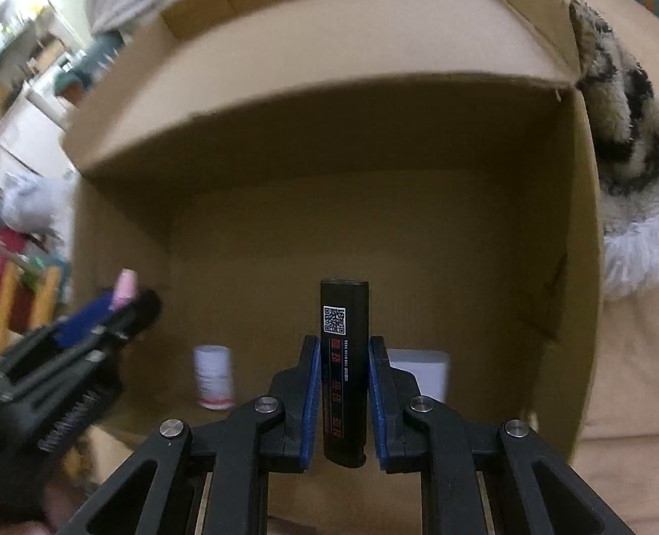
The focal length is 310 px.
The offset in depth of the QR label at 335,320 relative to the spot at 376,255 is -85 mm.
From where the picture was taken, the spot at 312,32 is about 125 mm away.
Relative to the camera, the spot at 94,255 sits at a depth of 175 mm.
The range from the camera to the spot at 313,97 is 105 mm.
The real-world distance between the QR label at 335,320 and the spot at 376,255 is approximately 93 mm.
